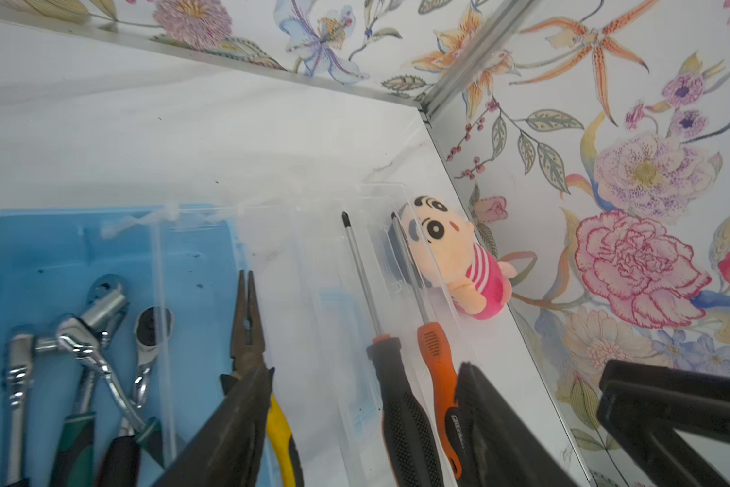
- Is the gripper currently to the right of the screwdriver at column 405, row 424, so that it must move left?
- No.
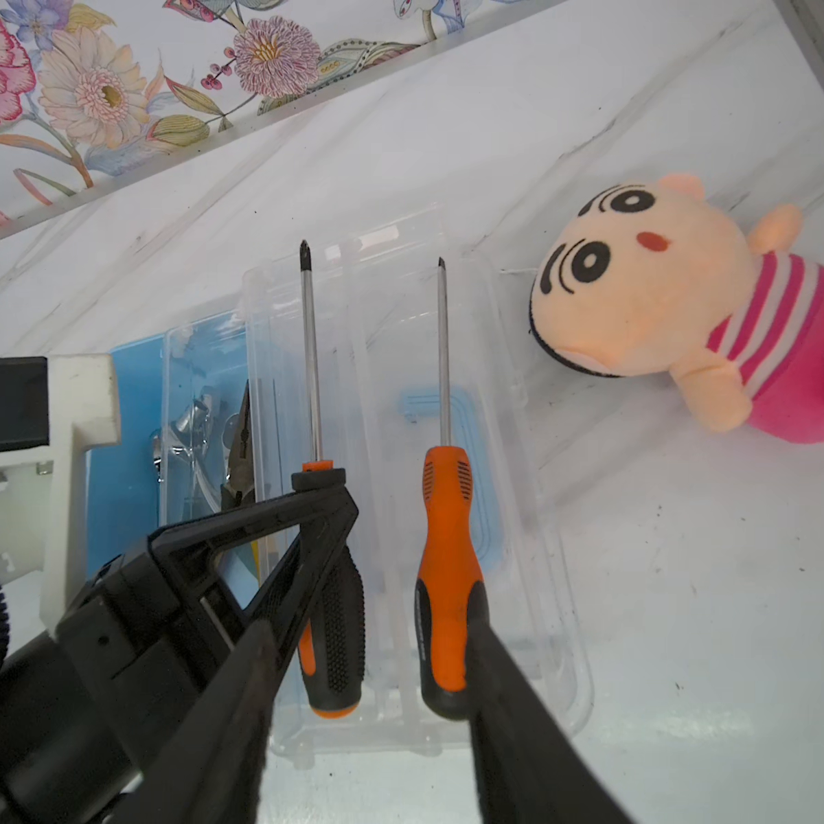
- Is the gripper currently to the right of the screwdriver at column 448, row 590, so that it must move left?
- No.
